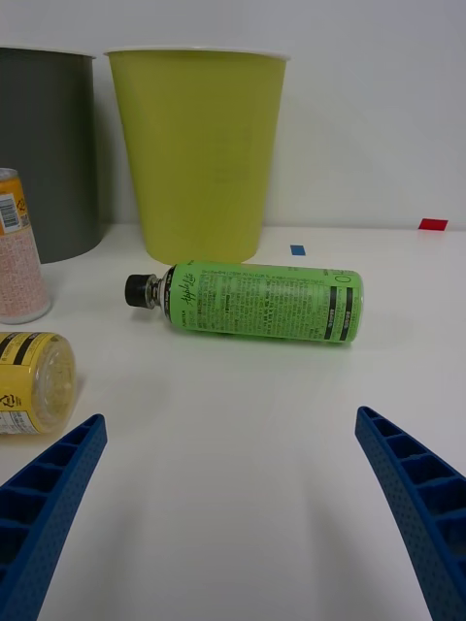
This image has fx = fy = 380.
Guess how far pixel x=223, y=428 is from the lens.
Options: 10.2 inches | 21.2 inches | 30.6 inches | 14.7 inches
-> 10.2 inches
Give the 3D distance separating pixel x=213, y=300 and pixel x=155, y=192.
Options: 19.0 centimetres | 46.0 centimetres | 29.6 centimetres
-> 19.0 centimetres
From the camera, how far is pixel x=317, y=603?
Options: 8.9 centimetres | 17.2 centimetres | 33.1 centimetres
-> 17.2 centimetres
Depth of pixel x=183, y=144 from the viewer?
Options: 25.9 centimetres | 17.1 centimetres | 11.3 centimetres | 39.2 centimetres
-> 39.2 centimetres
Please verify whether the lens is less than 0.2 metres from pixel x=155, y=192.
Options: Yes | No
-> No
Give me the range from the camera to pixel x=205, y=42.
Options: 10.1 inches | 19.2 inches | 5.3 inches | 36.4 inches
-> 19.2 inches
